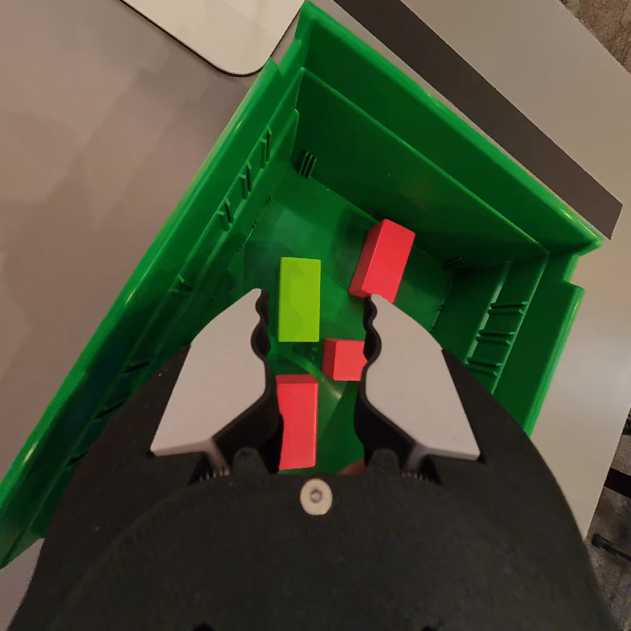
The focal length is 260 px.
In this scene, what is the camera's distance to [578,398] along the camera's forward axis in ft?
0.95

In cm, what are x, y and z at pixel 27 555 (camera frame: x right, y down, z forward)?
(-19.3, 16.1, 17.8)

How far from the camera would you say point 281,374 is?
215 mm

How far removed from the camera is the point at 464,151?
0.15 m

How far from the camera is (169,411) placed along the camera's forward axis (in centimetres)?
6.8

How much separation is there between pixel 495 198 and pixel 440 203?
1.30 inches

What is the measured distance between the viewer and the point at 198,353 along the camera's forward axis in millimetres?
87

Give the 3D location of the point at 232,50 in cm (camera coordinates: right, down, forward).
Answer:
(-6.6, -20.9, 20.9)

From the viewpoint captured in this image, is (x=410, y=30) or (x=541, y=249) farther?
(x=410, y=30)

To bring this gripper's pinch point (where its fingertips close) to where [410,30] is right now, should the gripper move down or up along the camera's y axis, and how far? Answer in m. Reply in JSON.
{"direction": "up", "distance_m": 0.258}

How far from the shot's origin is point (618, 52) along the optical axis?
4.221 ft

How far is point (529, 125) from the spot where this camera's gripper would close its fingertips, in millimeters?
326

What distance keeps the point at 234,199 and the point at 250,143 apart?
0.095 feet

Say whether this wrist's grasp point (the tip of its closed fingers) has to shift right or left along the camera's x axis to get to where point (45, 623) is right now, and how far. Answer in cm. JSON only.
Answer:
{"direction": "left", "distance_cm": 3.9}

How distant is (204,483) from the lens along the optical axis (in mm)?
51

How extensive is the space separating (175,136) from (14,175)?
0.11m

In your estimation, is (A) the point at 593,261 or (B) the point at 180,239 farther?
(A) the point at 593,261

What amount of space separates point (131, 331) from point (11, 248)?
148 millimetres

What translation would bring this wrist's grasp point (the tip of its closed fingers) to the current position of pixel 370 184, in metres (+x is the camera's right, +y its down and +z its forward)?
(0.042, -0.090, 0.059)

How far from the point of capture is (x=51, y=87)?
0.18 metres

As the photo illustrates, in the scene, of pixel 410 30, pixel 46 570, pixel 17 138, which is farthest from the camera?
pixel 410 30

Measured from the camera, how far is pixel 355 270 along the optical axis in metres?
0.23

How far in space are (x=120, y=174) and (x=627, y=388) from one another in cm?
55.1

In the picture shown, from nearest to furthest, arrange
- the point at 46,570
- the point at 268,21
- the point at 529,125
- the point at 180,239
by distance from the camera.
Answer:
the point at 46,570 → the point at 180,239 → the point at 268,21 → the point at 529,125

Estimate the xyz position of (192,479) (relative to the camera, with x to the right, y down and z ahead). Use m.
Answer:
(-0.026, 0.034, 0.055)

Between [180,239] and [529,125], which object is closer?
[180,239]

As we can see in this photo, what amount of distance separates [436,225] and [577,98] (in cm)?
27.3
